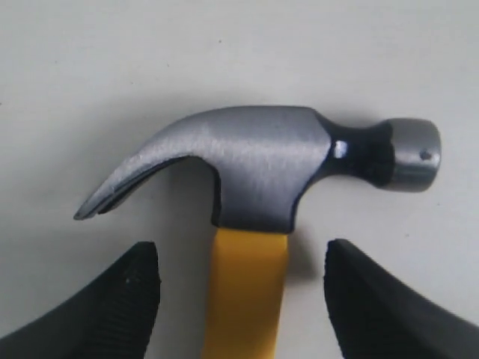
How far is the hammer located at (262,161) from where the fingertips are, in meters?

0.039 meters

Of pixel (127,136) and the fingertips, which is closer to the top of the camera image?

pixel (127,136)

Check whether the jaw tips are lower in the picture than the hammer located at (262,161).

yes

